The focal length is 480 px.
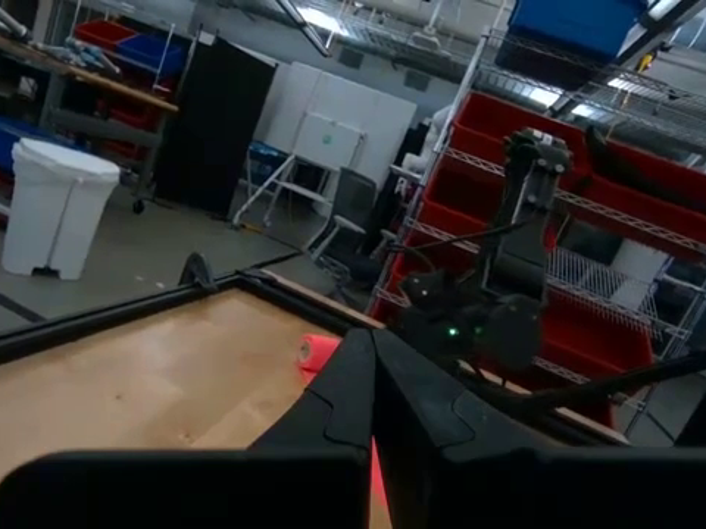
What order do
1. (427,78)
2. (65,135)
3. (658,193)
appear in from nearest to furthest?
1. (658,193)
2. (65,135)
3. (427,78)

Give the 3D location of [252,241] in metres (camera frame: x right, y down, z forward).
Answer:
(-0.984, -0.220, 4.580)

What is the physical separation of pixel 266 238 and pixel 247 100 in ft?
4.618

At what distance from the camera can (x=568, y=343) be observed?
2053 mm

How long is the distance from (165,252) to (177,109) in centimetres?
138.4

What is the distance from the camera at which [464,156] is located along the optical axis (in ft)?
6.456

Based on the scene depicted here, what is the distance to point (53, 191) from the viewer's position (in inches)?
82.73

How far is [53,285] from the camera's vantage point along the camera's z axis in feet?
7.273

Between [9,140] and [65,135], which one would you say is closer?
[9,140]

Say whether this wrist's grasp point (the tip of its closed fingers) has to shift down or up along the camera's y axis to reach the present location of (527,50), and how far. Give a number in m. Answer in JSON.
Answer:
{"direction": "up", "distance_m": 0.873}

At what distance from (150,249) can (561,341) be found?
2.619 m

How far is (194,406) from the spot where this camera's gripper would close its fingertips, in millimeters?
380

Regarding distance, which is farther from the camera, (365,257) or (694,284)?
(365,257)

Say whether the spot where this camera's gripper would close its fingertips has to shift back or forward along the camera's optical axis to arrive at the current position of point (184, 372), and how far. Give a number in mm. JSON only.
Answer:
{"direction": "forward", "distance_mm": 377}

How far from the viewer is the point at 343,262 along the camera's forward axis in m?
3.278

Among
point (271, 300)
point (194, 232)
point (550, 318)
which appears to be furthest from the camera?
point (194, 232)

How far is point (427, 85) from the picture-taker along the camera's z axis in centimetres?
529.8

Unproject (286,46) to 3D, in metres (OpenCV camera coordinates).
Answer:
(-0.784, -2.529, 5.484)

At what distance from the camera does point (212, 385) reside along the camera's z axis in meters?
0.485

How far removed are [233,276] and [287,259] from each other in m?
3.666

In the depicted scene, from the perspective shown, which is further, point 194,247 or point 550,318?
point 194,247

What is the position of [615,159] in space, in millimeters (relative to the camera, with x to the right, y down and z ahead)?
(1033, -415, 1937)

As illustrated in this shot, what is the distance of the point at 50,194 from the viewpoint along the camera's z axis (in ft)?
6.903

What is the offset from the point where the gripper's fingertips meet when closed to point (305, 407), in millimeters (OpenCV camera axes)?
(-10, 0, -42)

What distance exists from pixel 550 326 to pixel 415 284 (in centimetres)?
169.3

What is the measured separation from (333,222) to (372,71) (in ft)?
9.287

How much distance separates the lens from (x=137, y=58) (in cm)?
456.5
